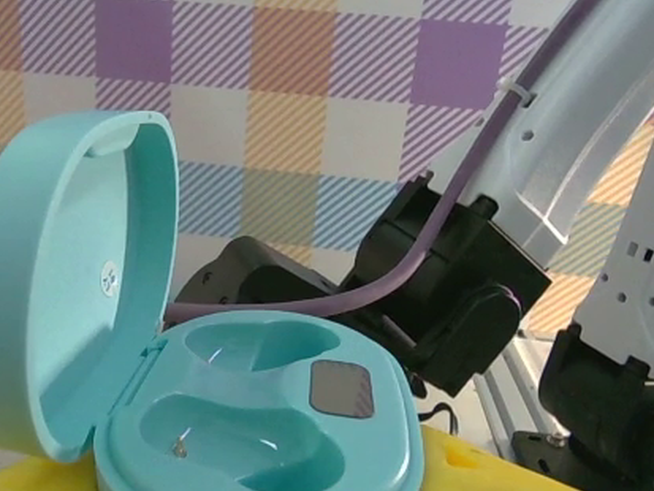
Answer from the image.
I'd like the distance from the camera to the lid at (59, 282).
The depth of the lid at (59, 282) is 85 mm.
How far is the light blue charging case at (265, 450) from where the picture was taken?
The range from the camera to the light blue charging case at (265, 450) is 82 mm.
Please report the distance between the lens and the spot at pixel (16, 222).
The range from the camera to the spot at pixel (16, 222) is 61 mm.
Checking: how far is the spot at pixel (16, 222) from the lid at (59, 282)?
Going straight from the spot at pixel (16, 222) to the lid at (59, 282) covers 25 mm.
